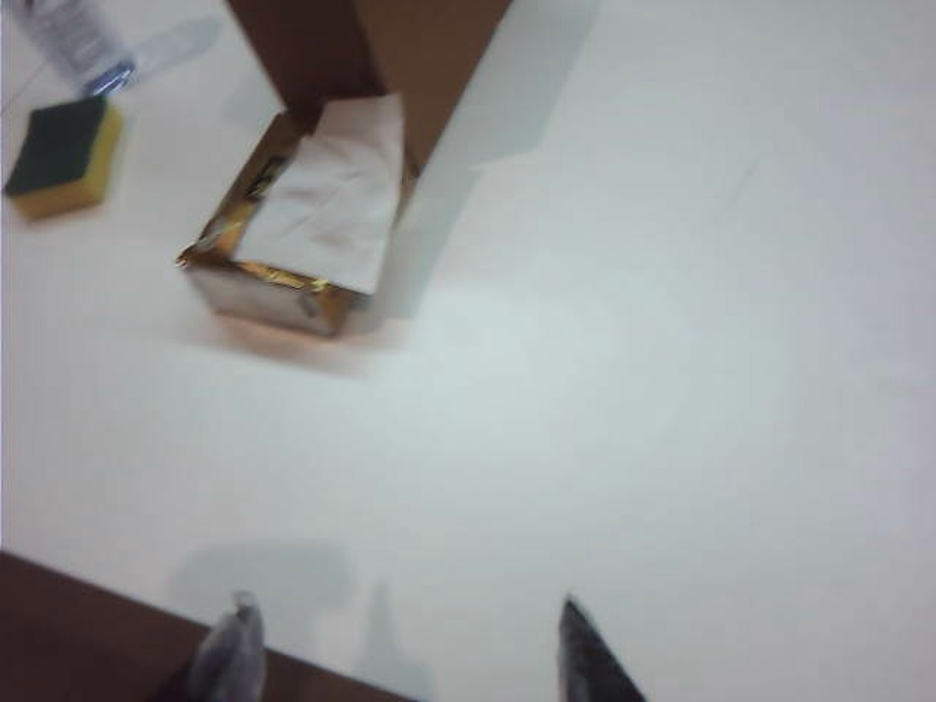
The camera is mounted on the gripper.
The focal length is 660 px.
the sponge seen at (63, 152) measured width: 0.078 m.
